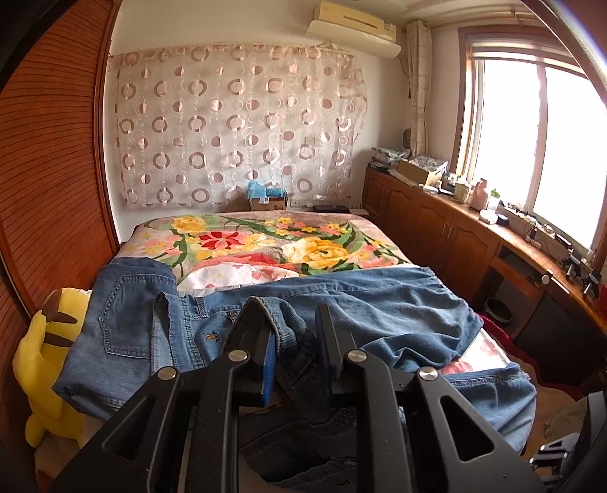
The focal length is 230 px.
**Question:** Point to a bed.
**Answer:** 266,243

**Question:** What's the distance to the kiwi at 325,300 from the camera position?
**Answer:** Not visible.

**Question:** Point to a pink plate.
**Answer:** Pink plate not visible.

